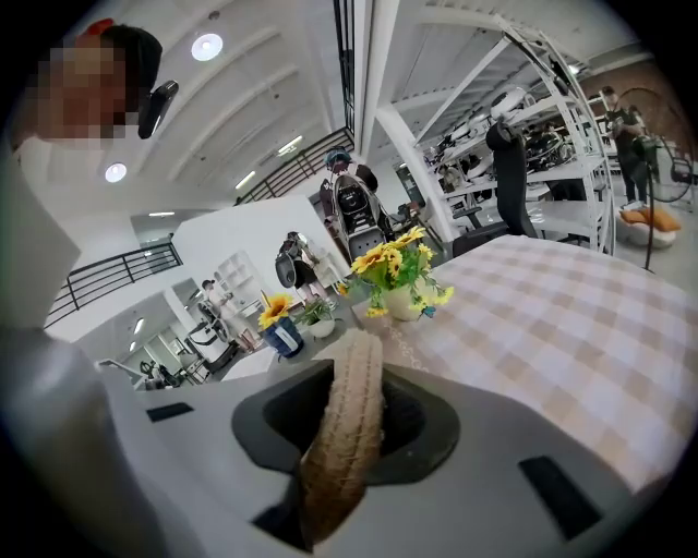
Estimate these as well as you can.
[request] Report the depth value at the surface at (217, 360). (Unit: meters)
[reply] The surface at (217, 360) sits 2.8 m from the camera.
[request] distance the surface at (443, 312) and the surface at (484, 231)
(Unit: meters)
[reply] As the crow flies, the surface at (443, 312) to the surface at (484, 231) is 0.7 m.
[request] Depth estimate for the surface at (484, 231), please. (Unit: meters)
[reply] The camera depth at the surface at (484, 231) is 0.7 m.
[request] Taking the surface at (443, 312) as the reference, how far behind it is the surface at (328, 133) in depth (meters)?
[reply] Seen from the camera, the surface at (328, 133) lies further off than the surface at (443, 312) by about 5.6 m.
[request] How far off is the surface at (464, 187) from whoever took this picture (meters)?
[reply] By my estimate, the surface at (464, 187) is 1.5 m from the camera.
[request] How far off is the surface at (212, 193) from whoever took this picture (meters)?
[reply] The picture puts the surface at (212, 193) at a depth of 5.6 m.
[request] What's the distance from my viewpoint to the surface at (247, 283) (meters)?
[reply] Measured from the camera, the surface at (247, 283) is 3.5 m away.
